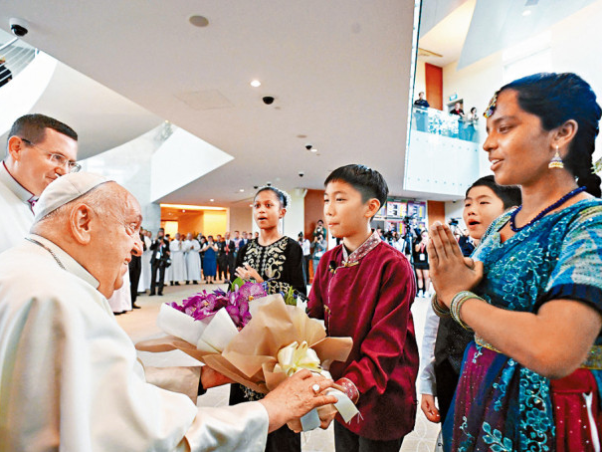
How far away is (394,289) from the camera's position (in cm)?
125

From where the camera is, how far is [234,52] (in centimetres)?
396

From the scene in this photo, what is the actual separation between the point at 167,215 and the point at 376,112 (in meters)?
18.1

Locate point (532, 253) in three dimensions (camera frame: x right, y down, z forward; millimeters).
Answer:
(492, 58, 740)

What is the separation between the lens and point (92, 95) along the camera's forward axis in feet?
22.0

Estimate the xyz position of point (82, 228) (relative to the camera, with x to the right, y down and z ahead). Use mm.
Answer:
(-551, 6, 890)

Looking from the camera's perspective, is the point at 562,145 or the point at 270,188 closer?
the point at 562,145

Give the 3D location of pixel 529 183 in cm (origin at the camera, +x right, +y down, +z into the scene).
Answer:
(52, -10, 80)

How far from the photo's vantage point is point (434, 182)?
12639 mm

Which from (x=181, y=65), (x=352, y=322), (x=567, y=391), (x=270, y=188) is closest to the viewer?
(x=567, y=391)

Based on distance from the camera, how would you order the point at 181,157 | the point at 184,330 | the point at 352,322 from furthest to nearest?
1. the point at 181,157
2. the point at 352,322
3. the point at 184,330

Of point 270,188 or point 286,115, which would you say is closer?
point 270,188

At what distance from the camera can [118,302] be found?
626cm

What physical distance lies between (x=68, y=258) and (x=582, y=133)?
1.19 meters

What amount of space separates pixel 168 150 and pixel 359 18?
10.6 meters

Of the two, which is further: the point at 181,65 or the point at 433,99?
the point at 433,99

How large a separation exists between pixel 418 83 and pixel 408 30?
13.9 metres

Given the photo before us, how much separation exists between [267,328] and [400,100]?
198 inches

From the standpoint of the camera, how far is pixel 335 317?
137cm

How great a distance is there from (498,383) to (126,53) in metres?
4.56

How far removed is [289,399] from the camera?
92cm

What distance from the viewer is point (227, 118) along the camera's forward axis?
20.2ft

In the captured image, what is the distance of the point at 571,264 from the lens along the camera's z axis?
2.04 ft
